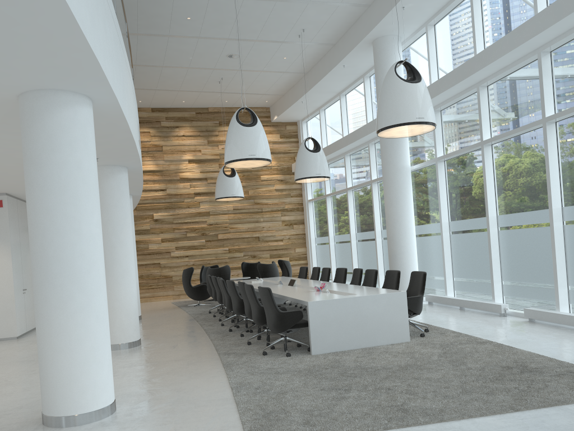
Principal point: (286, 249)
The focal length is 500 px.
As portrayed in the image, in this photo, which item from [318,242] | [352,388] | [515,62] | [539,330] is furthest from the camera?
[318,242]

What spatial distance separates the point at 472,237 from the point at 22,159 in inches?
323

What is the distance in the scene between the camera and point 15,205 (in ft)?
36.2

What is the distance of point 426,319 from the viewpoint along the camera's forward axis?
9071mm

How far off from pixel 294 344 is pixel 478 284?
446cm

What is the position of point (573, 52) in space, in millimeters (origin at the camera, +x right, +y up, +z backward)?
(4190, 2883, -7264)

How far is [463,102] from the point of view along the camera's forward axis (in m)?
9.99

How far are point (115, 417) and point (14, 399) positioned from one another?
176 cm

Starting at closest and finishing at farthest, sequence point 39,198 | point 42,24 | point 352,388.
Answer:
1. point 42,24
2. point 39,198
3. point 352,388

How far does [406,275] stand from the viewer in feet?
37.2

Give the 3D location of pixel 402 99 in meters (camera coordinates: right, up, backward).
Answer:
(1.64, 2.14, -7.04)

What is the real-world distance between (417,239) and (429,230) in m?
0.60

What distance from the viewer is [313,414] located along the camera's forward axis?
436 centimetres

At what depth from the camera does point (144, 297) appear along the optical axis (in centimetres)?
1709

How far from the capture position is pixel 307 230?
60.1 ft

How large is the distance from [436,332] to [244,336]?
3.20 metres

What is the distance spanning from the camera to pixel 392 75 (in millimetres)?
7223

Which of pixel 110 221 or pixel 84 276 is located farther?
pixel 110 221

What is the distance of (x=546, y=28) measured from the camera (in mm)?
7007

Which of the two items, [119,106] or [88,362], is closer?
[88,362]

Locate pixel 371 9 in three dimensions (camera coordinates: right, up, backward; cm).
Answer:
(187, 529, -1093)

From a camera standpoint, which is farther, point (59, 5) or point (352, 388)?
point (352, 388)

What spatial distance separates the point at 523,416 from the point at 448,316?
17.8ft
